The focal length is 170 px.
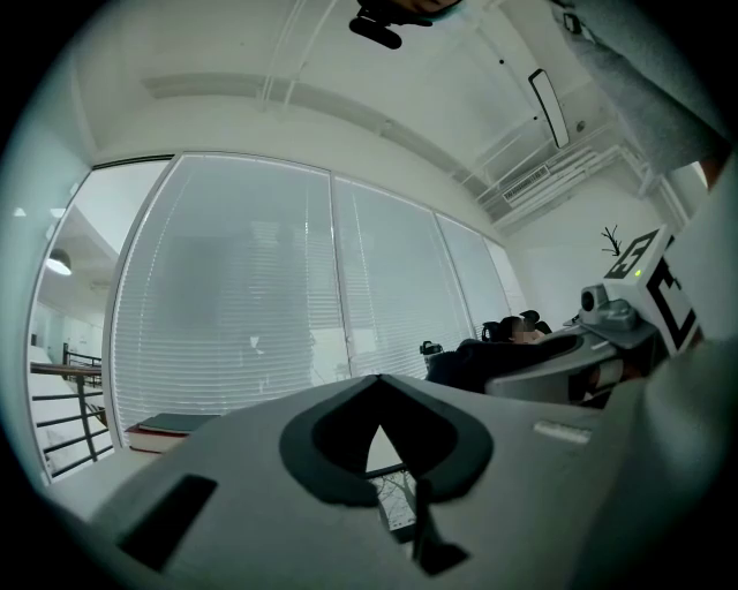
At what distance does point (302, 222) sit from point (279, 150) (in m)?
0.709

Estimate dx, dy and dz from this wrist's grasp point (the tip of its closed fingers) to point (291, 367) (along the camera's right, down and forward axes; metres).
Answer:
(-0.341, 0.262, 0.529)

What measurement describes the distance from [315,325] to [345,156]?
56.98 inches

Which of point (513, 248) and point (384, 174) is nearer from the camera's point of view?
point (384, 174)

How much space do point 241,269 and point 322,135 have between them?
1478mm

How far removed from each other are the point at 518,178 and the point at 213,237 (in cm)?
388.7

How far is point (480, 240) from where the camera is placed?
2.134m

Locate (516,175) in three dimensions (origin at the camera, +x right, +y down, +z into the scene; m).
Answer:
(2.399, -1.925, 2.083)

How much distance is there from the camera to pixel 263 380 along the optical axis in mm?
566

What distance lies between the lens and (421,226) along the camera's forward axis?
1474mm

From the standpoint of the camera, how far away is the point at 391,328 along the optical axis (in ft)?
3.091

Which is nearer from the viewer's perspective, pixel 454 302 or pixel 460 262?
pixel 454 302

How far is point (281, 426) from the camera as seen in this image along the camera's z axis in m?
0.052

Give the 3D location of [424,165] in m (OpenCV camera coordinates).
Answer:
(0.741, -1.774, 2.089)

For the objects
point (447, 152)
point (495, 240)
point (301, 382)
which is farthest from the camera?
point (495, 240)

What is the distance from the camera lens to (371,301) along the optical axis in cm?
94.6

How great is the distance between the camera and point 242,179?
78.0 cm

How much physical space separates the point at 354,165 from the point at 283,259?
1.109 meters

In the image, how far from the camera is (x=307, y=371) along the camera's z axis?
66.5cm

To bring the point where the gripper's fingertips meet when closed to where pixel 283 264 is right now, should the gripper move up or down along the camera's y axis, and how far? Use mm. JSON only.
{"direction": "up", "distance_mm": 177}

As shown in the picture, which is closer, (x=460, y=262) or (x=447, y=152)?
(x=460, y=262)

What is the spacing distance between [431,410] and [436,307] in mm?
1207

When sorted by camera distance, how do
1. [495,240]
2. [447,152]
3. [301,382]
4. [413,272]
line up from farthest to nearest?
1. [495,240]
2. [447,152]
3. [413,272]
4. [301,382]

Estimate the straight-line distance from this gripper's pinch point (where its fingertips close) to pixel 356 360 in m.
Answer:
0.733

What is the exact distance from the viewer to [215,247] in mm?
620

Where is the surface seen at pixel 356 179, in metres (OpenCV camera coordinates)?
(-0.125, -0.897, 1.253)

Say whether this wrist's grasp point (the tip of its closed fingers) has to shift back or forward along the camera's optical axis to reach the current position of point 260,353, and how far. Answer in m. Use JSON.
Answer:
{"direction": "forward", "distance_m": 0.488}
